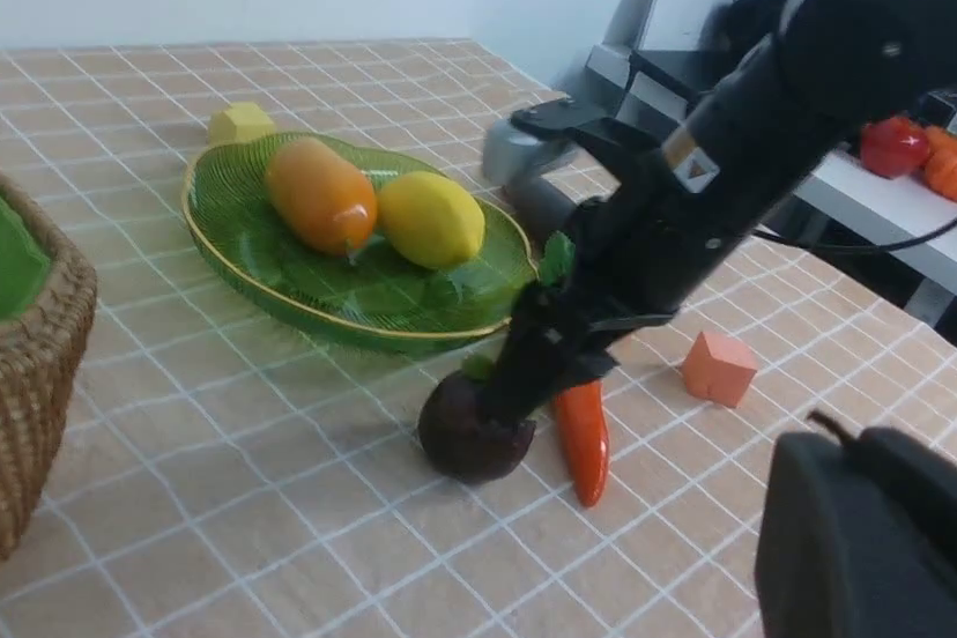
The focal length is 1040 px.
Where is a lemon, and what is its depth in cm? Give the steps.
Pixel: (431, 217)
Opposite edges: (377, 221), (486, 221)
Size in the image = 486 - 377 = 109 px
Actual size ≈ 7.5 cm
Distance = focal length · actual size / size in the image = 1040 · 7.5 / 109 = 71.6 cm
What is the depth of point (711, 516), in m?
0.660
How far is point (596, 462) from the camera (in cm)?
62.4
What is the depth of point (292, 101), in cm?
99.0
